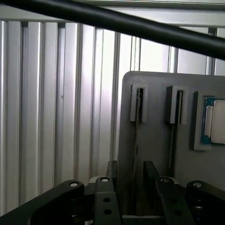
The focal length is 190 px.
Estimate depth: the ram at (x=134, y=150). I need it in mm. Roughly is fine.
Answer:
Roughly 190 mm from the viewpoint.
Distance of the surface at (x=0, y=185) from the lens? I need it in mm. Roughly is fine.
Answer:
Its depth is about 209 mm.
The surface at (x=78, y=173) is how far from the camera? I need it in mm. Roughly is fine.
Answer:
Approximately 204 mm.
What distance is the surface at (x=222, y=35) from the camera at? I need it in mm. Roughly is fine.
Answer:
I'd estimate 191 mm.
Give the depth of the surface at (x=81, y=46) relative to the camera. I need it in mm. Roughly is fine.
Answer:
Around 200 mm.
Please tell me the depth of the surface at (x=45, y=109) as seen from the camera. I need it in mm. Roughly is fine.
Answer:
Its depth is about 204 mm.
